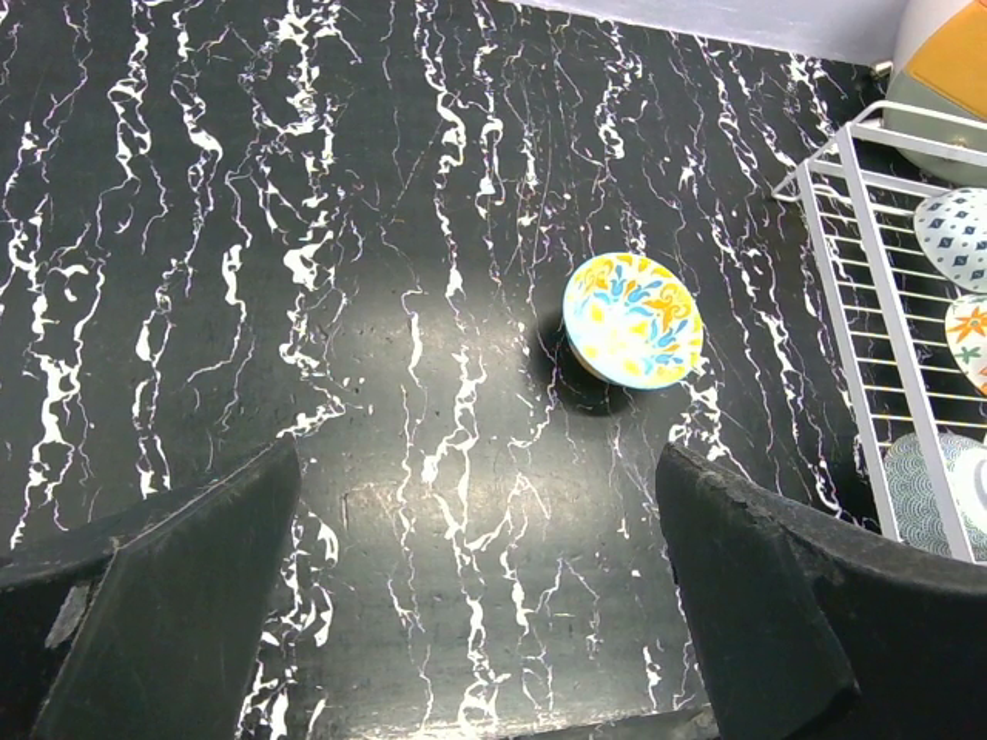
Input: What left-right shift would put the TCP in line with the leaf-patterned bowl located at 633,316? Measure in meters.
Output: I need to move sideways to line up with the leaf-patterned bowl located at 633,316, and the move is 0.131 m to the right.
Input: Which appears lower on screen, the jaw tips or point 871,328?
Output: In the picture, the jaw tips appear lower than point 871,328.
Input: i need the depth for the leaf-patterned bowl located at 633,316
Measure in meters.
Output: The leaf-patterned bowl located at 633,316 sits 0.530 m from the camera.
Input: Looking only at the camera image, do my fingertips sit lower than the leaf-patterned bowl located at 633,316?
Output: Yes.
